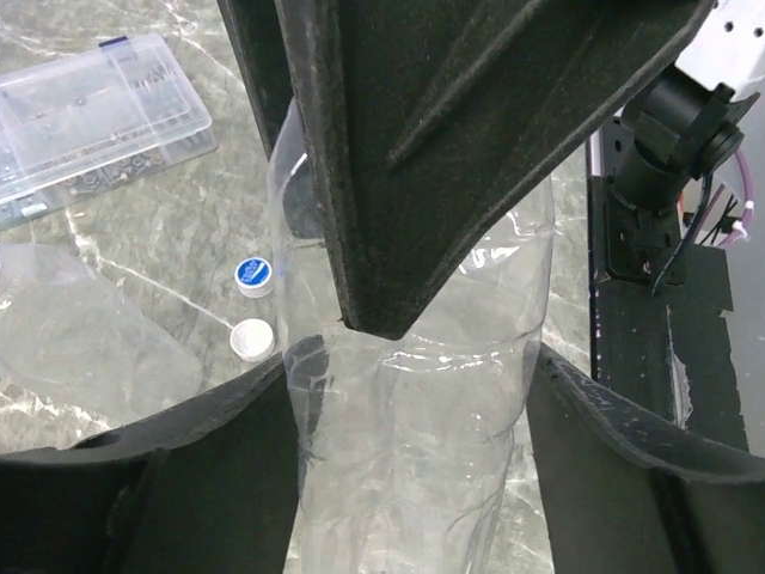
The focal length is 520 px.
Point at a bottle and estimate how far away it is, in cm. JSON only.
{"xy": [34, 311], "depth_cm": 22.7}
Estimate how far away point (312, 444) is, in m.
0.125
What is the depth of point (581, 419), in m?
0.090
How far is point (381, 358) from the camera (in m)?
0.116
